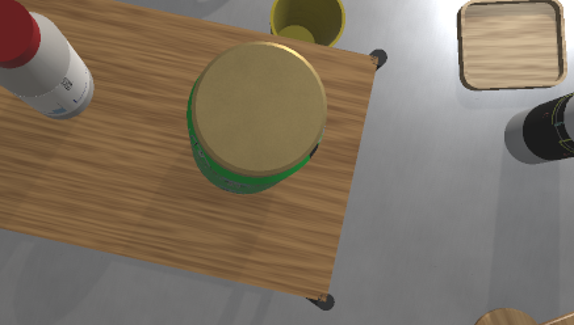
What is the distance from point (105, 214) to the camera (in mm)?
395

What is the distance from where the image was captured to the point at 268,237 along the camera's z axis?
1.337 ft

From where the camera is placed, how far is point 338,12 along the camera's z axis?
0.635 meters

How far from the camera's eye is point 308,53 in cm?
42.3

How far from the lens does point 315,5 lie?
0.661m

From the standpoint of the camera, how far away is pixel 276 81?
0.295 metres
